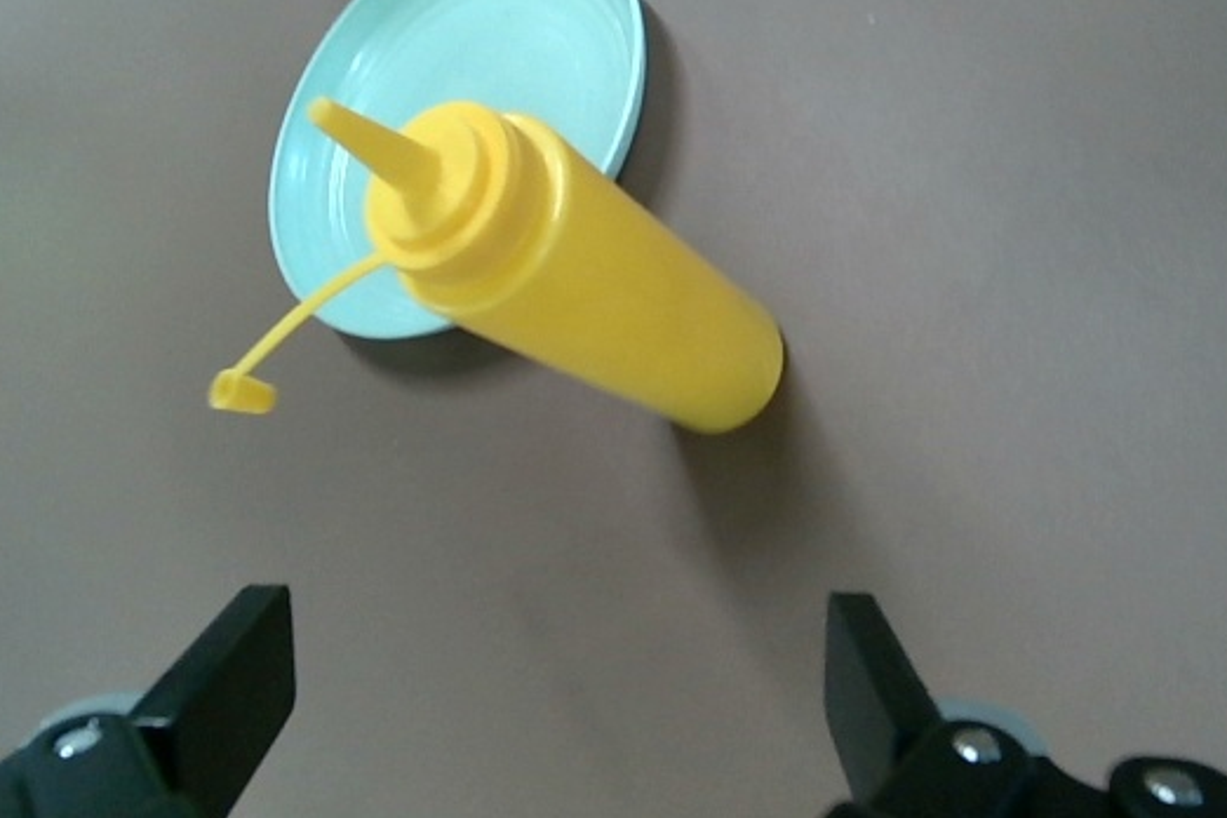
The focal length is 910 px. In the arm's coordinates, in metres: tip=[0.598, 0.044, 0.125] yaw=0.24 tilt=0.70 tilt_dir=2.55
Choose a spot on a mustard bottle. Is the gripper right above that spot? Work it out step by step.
Mustard bottle: pixel (494, 219)
Going straight down, the gripper lands at: (800, 619)
Gap right in the image ≈ -0.002 m
Gap up in the image ≈ 0.071 m
Image right, in the arm's axes = (cos(yaw), sin(yaw)) = (cos(0.24), sin(0.24)) = (0.971, 0.238)
Image up, in the arm's axes = (-sin(yaw), cos(yaw)) = (-0.238, 0.971)
Move = gap right · image right + gap up · image up = -0.002 · (0.971, 0.238) + 0.071 · (-0.238, 0.971) = (-0.019, 0.068) m
Goal = tip + move = (0.598, 0.044) + (-0.019, 0.068) = (0.579, 0.112) m
Distance to move = √((-0.019)² + 0.068²) = 0.071 m
Lined up (within 0.02 m)? 0.071 ≥ 0.02, so no
